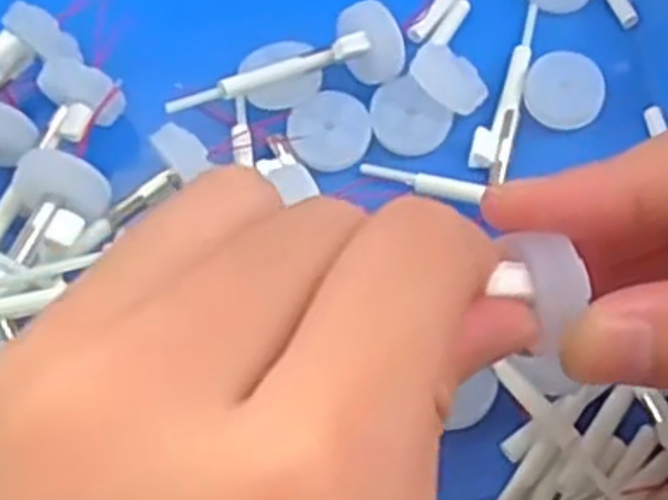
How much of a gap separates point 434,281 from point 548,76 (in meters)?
0.151

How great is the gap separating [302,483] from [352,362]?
0.016 meters

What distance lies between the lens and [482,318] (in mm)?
151

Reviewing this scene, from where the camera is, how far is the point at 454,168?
0.257 meters

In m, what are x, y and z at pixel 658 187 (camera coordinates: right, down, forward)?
(0.050, -0.010, 0.151)

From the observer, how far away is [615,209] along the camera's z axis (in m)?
0.153

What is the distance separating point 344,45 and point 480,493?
0.113 m

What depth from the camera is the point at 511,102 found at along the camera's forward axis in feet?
0.857

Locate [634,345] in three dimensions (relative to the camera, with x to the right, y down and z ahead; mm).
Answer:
(47, 15, 153)

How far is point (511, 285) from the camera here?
15.5 centimetres

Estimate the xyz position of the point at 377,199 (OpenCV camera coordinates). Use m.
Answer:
(0.012, -0.013, 0.252)

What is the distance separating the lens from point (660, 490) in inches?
8.32

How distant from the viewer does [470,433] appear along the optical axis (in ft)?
0.734

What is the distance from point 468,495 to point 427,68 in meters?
0.108

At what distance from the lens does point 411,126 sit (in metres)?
0.258

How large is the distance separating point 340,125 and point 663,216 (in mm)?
119

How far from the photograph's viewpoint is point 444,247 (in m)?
0.132
